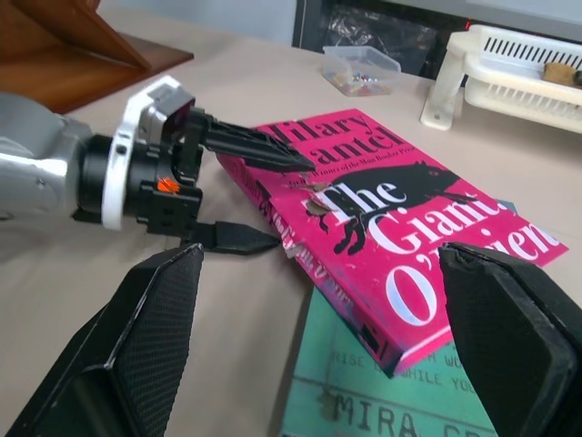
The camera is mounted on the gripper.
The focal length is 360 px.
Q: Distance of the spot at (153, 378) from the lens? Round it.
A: 7 centimeters
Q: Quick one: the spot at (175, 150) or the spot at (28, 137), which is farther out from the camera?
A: the spot at (175, 150)
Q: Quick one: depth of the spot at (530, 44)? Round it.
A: 55 centimeters
